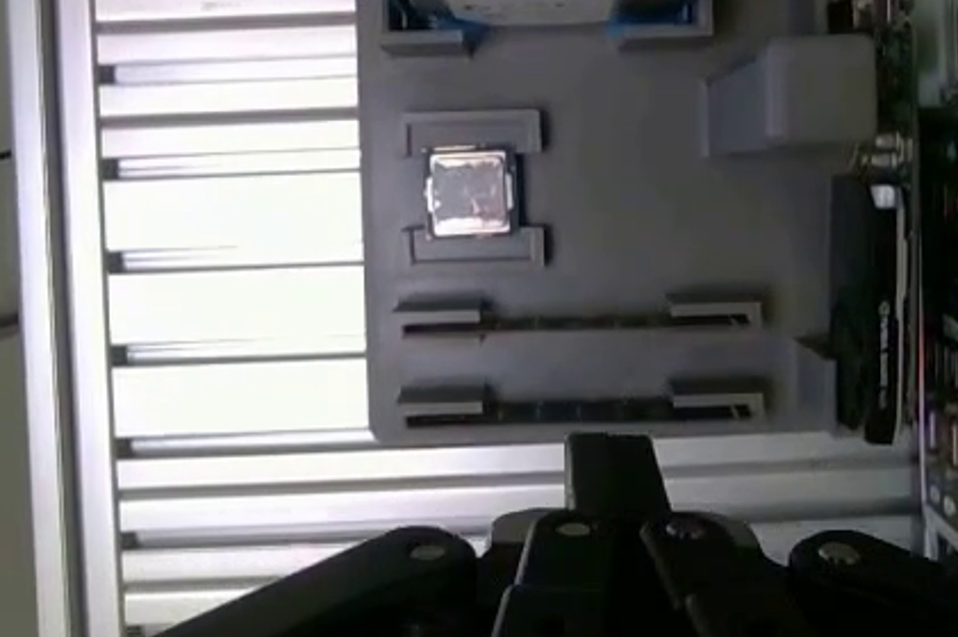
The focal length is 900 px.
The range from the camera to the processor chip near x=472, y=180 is 357 millimeters.
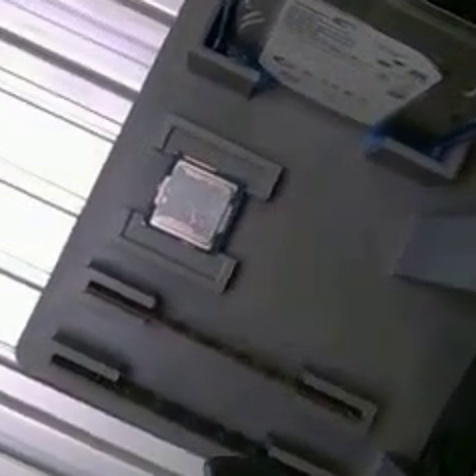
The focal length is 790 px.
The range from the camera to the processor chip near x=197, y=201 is 356 millimeters.
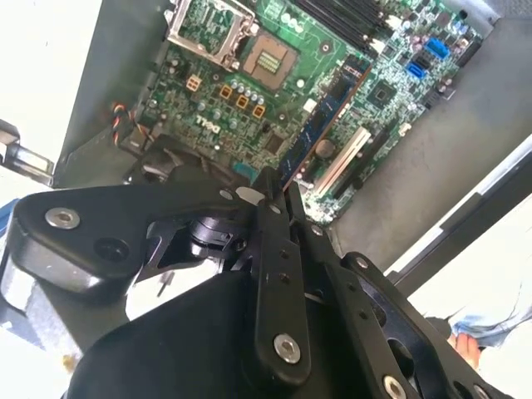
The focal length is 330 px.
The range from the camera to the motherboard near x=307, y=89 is 319 millimeters.
